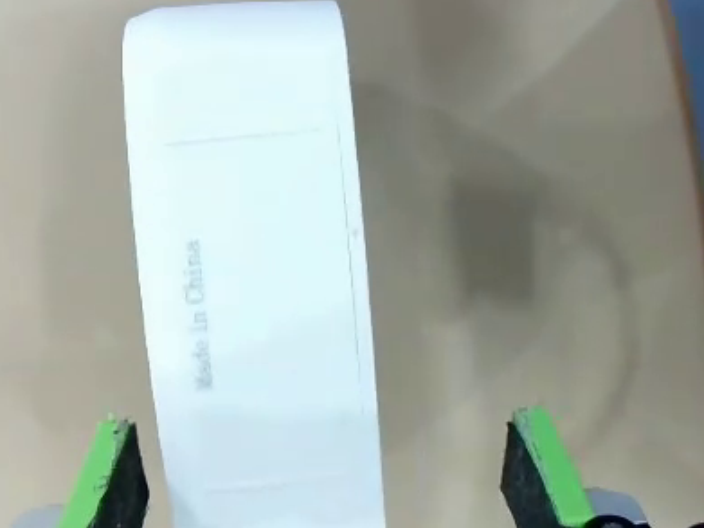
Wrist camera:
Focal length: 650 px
Which of the two, the surface at column 530, row 20 or the surface at column 341, row 391, is further from the camera? the surface at column 530, row 20
How far does the camera sit from the surface at column 197, row 408? In inches, please. 4.9 in
Quick one: the surface at column 368, row 24 nearer the lens than the surface at column 288, row 296? (Y/N) N
What's the camera depth reading for the surface at column 499, row 109? In inches, please. 7.8 in
From this vantage point, how far off is the surface at column 391, row 29? In inches, please. 7.6 in
